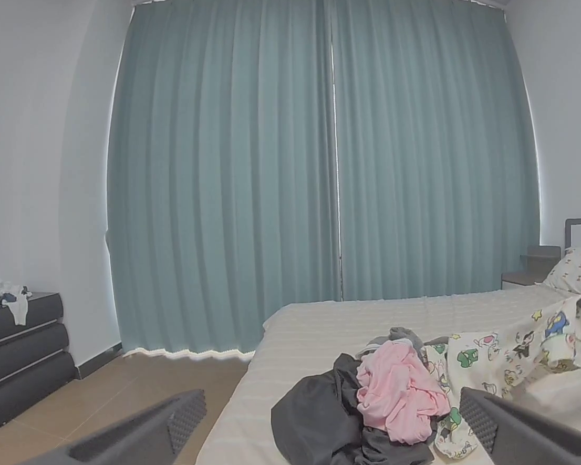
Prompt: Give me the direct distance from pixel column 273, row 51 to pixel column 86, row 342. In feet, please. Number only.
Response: 7.7

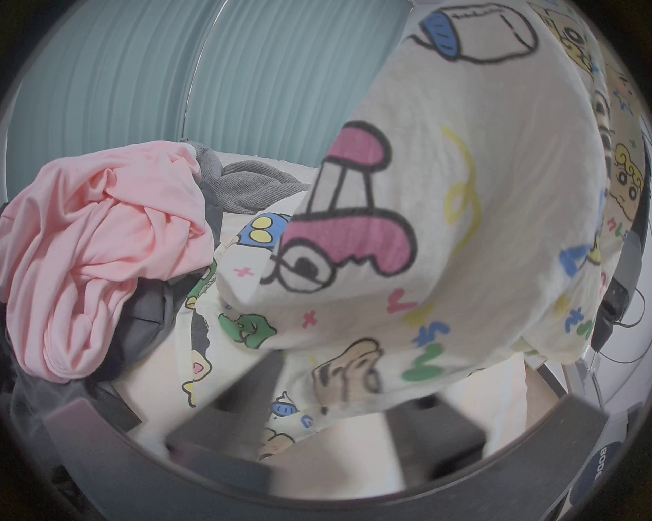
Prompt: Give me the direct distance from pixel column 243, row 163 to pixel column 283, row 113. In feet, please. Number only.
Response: 4.2

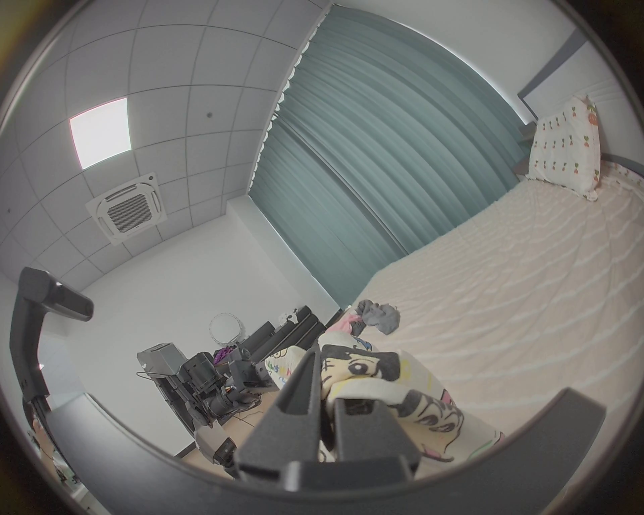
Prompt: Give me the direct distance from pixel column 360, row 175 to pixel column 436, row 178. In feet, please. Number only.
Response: 2.5

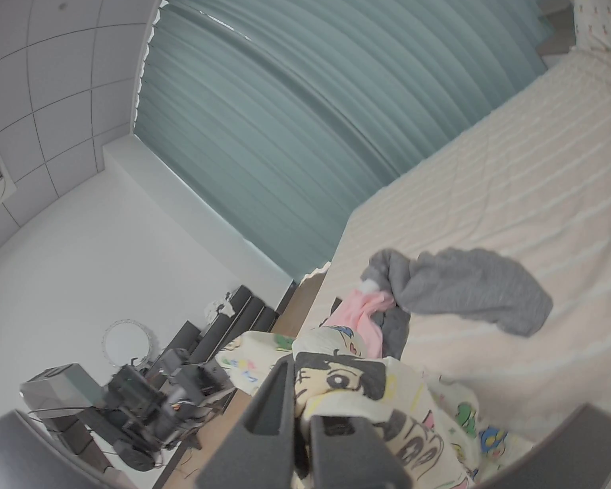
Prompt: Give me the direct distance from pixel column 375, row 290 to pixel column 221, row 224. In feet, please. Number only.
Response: 7.0

